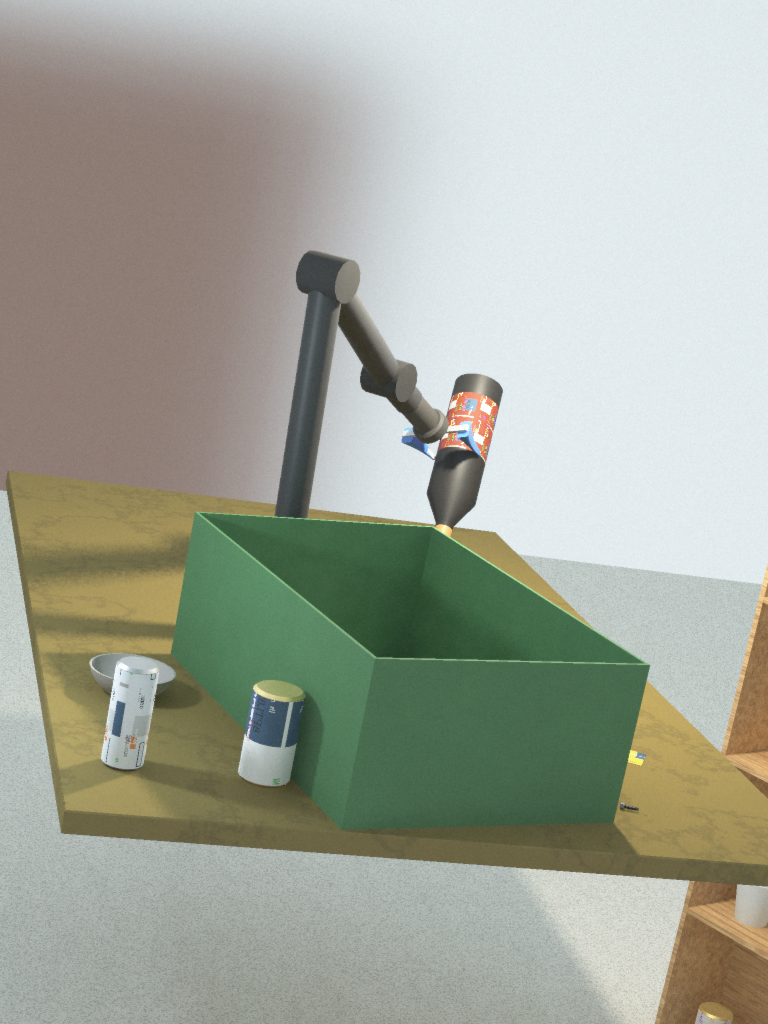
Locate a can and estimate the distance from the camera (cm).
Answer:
[271, 733], 231.9 cm

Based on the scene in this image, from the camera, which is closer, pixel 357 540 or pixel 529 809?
pixel 529 809

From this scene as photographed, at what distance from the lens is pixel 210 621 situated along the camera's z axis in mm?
2644

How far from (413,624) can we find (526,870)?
5.304 ft

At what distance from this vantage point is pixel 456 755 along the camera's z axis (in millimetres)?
2302

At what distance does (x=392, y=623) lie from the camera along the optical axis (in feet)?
9.582

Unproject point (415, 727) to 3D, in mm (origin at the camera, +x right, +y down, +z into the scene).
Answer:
(38, 260, 2263)

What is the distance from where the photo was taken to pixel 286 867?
4.150 meters

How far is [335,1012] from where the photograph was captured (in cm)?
356.3

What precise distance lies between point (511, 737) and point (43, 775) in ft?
7.523

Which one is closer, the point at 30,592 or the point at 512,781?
the point at 512,781

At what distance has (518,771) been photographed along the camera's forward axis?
235.3 cm

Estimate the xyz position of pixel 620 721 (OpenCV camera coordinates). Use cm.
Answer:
(30.3, 26.9, 240.3)

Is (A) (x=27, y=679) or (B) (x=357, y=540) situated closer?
(B) (x=357, y=540)

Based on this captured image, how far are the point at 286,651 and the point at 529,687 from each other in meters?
0.324

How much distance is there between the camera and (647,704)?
296.6cm

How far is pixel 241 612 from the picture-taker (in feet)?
8.374

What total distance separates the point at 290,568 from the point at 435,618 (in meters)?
0.242
